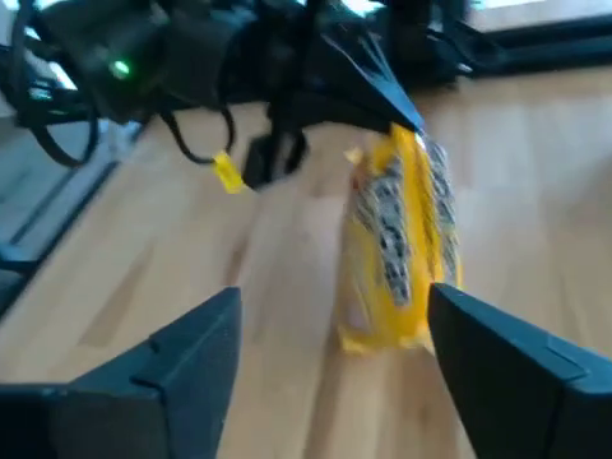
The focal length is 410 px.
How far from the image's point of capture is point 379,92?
233 millimetres

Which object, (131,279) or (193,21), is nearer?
(193,21)

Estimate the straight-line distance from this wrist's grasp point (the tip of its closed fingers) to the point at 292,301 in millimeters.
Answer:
219

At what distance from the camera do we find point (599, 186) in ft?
1.070

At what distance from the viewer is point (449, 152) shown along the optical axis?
394mm

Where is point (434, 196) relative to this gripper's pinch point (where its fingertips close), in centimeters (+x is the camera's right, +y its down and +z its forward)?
(5.9, -3.6, 11.0)

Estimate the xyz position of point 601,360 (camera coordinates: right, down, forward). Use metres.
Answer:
(0.047, 0.021, 0.066)

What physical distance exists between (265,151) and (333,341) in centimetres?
14.1

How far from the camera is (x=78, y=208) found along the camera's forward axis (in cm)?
48.4

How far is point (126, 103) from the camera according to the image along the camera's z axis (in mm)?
252

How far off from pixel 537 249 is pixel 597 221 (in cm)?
5.0

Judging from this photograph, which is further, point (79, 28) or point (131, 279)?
point (131, 279)

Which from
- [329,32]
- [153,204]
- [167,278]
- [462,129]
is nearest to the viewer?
[329,32]

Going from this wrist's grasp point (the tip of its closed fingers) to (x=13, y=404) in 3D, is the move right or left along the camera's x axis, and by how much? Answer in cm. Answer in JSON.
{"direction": "left", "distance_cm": 3.4}

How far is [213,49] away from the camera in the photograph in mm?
208

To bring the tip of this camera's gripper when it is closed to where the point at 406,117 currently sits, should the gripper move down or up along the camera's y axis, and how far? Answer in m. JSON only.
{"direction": "up", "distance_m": 0.081}

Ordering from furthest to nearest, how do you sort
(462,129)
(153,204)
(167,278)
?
(153,204) → (462,129) → (167,278)

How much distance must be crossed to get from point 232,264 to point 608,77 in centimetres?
40.8

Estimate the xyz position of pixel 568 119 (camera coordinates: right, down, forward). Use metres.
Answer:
(0.242, -0.102, 0.384)

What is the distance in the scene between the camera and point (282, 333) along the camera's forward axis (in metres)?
0.307

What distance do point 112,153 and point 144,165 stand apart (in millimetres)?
66

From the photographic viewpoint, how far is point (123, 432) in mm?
47

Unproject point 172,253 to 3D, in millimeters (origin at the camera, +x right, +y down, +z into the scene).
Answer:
(-128, 23, 394)

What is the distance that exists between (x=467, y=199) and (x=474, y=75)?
195mm

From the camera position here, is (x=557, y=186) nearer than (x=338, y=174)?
Yes

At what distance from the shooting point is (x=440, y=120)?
42.9cm

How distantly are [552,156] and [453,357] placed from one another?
33.7 centimetres
